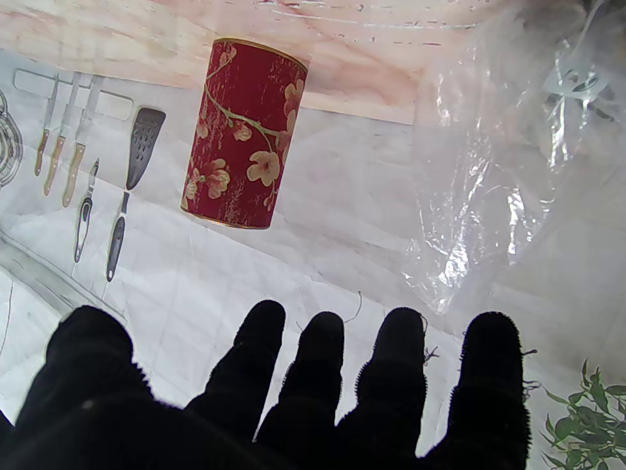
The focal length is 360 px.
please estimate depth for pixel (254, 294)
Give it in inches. About 22.5 inches.
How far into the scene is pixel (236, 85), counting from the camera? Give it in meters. Around 0.320 meters.
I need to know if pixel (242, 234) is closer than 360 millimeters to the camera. No
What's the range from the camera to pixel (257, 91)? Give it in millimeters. 324 millimeters or so.
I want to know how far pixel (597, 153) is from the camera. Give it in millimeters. It's roughly 142 millimeters from the lens.
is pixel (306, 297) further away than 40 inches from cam No
